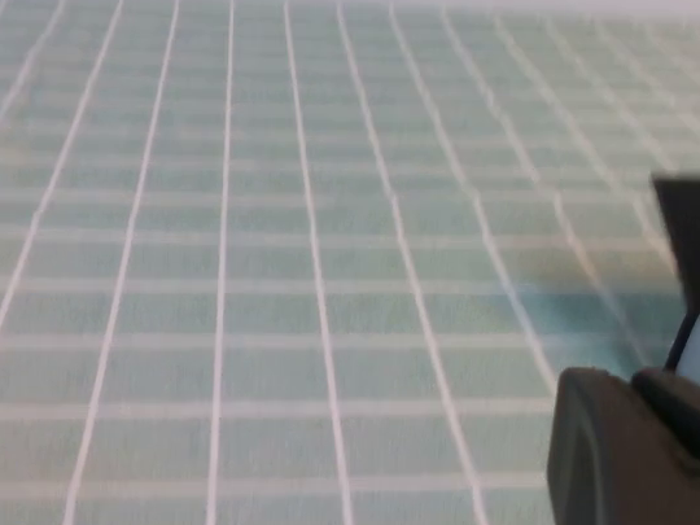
Q1. the depth at the surface at <13, 236>, in inches?
A1. 15.3

Q2. Which one is farther, camera-wise: the surface at <147, 235> or the surface at <388, 144>?
A2. surface at <388, 144>

Q3. Tell me how far into the scene the surface at <354, 383> sits, measured from the camera. In inches, please.
A3. 12.9

Q4. What depth would a depth sensor at the camera report for the surface at <490, 335>, in inches?
A4. 14.2

Q5. Who's closer to the camera, the surface at <233, 512> or the surface at <455, 23>?
A5. surface at <233, 512>

Q6. Please give distance of the surface at <147, 235> from the surface at <233, 512>. In inches, please.
A6. 7.0

